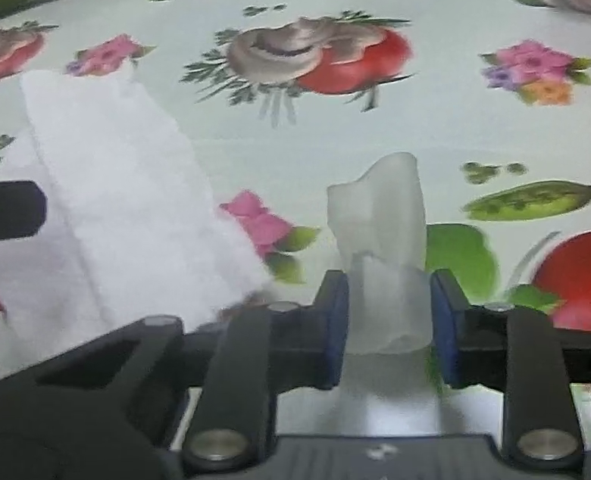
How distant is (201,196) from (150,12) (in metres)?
0.19

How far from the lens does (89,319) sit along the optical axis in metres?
0.21

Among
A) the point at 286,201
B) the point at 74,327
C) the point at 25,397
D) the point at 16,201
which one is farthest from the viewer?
the point at 286,201

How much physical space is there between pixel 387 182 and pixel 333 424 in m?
0.08

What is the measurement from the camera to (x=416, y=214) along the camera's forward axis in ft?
0.51

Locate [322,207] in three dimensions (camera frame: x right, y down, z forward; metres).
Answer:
(0.011, -0.013, 0.225)

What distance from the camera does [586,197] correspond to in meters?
0.20

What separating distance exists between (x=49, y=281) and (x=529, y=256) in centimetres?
19.3

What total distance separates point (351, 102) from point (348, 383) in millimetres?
139

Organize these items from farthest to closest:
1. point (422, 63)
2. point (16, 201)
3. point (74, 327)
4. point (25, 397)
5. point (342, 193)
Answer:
1. point (422, 63)
2. point (74, 327)
3. point (16, 201)
4. point (342, 193)
5. point (25, 397)

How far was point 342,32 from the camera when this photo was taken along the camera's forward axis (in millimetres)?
300

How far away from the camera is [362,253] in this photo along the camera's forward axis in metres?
0.15

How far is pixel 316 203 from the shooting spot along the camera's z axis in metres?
0.23

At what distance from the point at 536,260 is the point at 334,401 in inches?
3.49

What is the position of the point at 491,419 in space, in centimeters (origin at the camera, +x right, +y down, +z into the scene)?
(5.9, 5.8, 16.3)

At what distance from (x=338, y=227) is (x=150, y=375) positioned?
9.2 cm

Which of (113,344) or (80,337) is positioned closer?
(113,344)

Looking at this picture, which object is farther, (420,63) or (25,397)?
(420,63)

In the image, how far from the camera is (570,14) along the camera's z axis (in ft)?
0.93

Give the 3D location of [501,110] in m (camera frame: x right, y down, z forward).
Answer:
(0.095, -0.059, 0.242)

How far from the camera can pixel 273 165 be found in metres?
0.24

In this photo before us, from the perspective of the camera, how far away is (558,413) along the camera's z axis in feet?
0.21

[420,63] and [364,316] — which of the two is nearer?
[364,316]
